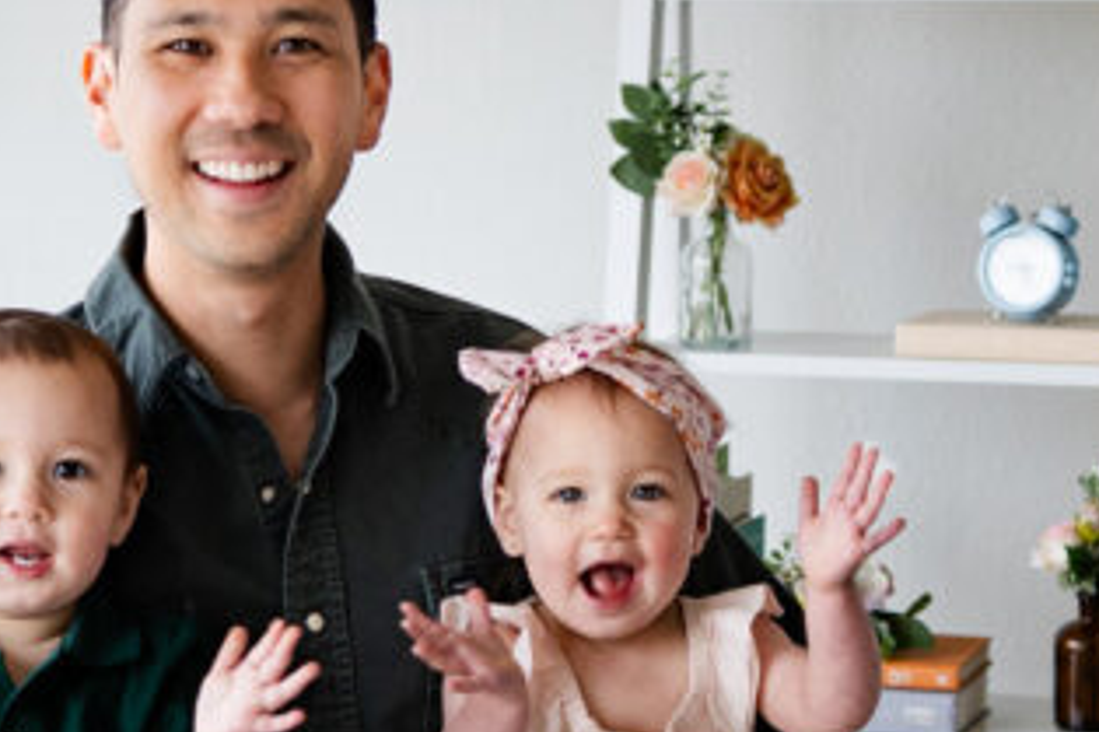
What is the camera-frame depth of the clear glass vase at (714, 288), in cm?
324.4
